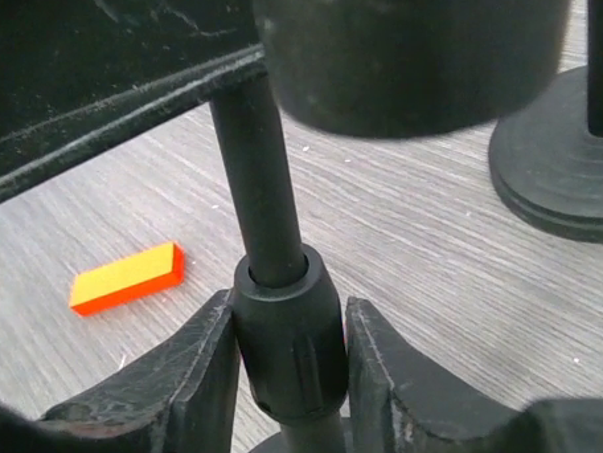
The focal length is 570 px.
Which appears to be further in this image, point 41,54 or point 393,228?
point 393,228

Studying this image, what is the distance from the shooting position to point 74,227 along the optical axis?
0.434m

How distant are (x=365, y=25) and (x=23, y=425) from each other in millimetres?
39

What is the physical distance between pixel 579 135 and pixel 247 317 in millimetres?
230

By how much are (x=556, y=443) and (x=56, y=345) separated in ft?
1.229

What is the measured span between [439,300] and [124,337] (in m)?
0.189

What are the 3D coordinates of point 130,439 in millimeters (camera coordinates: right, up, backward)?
(-19, -23, -62)

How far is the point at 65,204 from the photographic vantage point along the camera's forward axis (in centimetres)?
45.9

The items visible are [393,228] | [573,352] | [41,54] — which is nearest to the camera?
[41,54]

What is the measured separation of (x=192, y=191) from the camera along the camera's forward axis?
0.408m

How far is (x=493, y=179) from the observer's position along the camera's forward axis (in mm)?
306

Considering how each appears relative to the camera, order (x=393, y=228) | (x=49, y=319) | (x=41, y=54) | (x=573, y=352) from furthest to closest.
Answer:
(x=49, y=319) > (x=393, y=228) > (x=573, y=352) > (x=41, y=54)

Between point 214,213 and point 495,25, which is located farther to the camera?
point 214,213

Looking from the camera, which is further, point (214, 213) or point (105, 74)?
point (214, 213)

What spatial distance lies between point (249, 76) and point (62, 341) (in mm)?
333

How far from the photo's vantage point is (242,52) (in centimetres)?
7.8

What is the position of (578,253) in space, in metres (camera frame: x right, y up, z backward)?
(0.131, -0.013, -0.268)

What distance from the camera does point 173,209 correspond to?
401mm

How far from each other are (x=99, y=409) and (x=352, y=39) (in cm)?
5.7

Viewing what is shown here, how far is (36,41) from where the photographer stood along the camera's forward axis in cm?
7.8

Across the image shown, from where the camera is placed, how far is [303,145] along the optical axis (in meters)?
0.393

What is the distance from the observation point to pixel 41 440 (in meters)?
0.043

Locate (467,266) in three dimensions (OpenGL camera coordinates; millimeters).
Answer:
(83, -20, -286)
